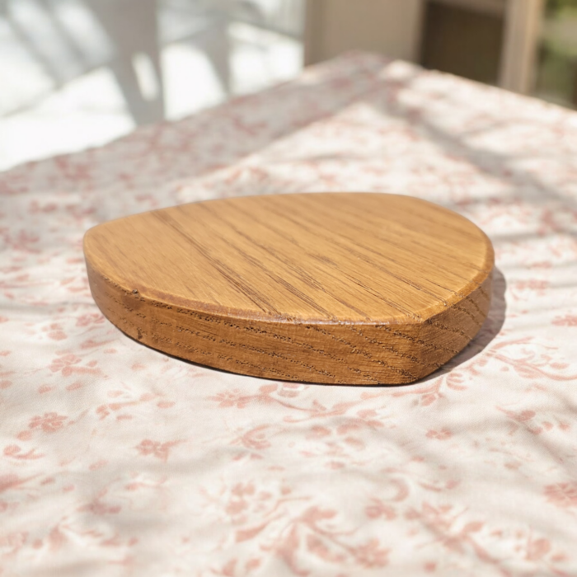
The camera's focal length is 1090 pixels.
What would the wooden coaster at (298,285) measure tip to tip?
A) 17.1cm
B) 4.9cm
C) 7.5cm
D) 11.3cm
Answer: D
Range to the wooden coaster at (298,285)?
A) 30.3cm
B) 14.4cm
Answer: A
